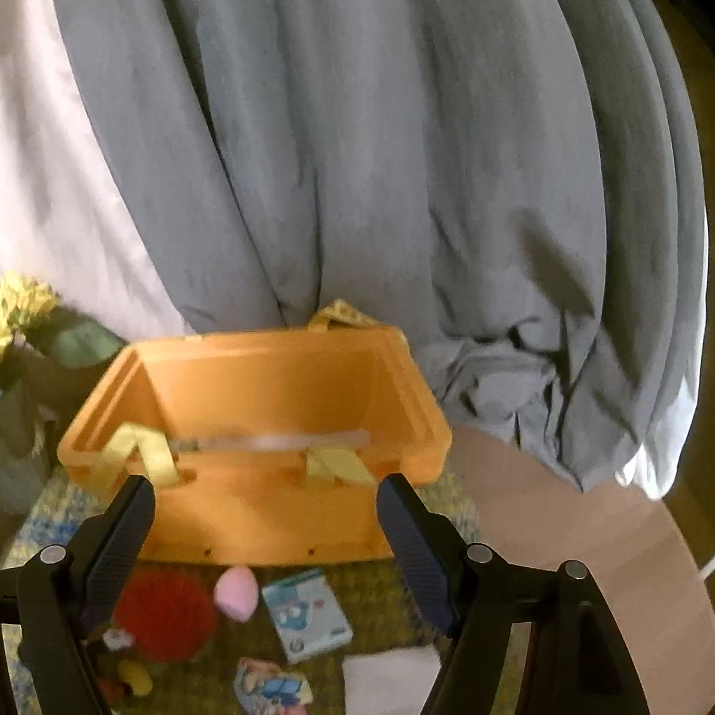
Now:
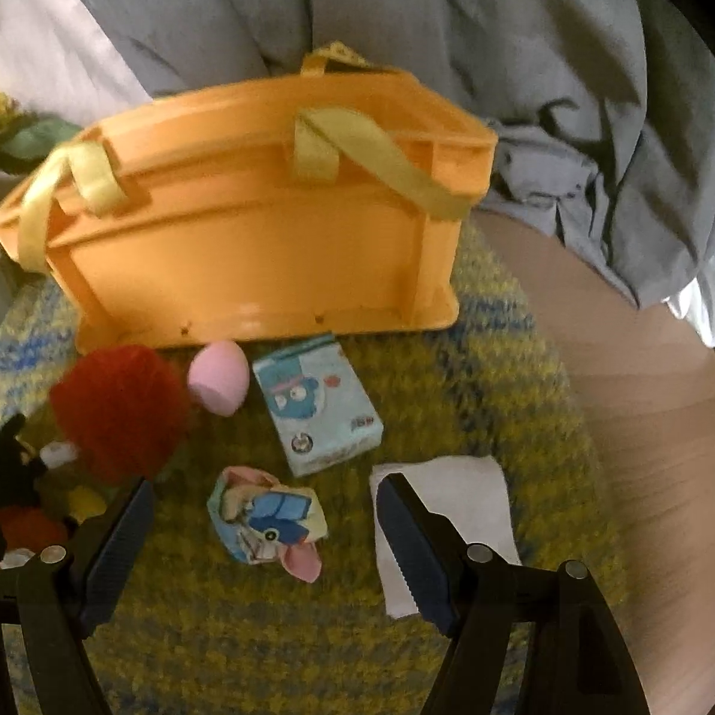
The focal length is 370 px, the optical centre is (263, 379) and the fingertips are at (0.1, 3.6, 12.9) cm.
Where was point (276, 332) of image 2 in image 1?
[278, 561]
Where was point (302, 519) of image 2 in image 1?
[296, 692]
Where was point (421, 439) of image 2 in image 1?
[380, 637]
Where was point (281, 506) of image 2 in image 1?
[283, 685]
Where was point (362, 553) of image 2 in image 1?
[336, 710]
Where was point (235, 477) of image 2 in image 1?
[251, 667]
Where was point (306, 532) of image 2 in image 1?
[299, 700]
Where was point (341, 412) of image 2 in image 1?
[323, 625]
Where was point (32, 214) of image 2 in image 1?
[103, 471]
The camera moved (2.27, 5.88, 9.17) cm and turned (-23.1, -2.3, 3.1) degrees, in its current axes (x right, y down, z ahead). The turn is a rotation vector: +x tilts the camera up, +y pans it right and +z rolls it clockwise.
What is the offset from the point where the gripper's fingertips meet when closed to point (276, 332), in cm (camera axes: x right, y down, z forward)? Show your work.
Match in image 1: (278, 561)
Lens distortion: too large to triangulate
Estimated depth ≈ 23.7 cm
Right of the camera = (x − centre x) × depth ÷ focal length = (276 − 263) × 23.7 ÷ 370 = 0.8 cm
Down from the camera = (y − centre y) × depth ÷ focal length = (332 − 379) × 23.7 ÷ 370 = -3.0 cm
From the fingertips = (right, down, depth) − fingertips = (0.8, -3.0, 23.7) − (0.1, 3.6, 12.9) = (0.7, -6.6, 10.8) cm
If I closed now, would that point be between the fingertips? no
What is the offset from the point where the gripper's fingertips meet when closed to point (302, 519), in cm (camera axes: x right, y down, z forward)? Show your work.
Match in image 1: (296, 692)
Lens distortion: too large to triangulate
Estimated depth ≈ 15.0 cm
Right of the camera ≈ 1.7 cm
Down from the camera ≈ 6.0 cm
From the fingertips = (right, down, depth) − fingertips = (1.7, 6.0, 15.0) − (0.1, 3.6, 12.9) = (1.6, 2.4, 2.1) cm
If I closed now, would that point be between the fingertips? no
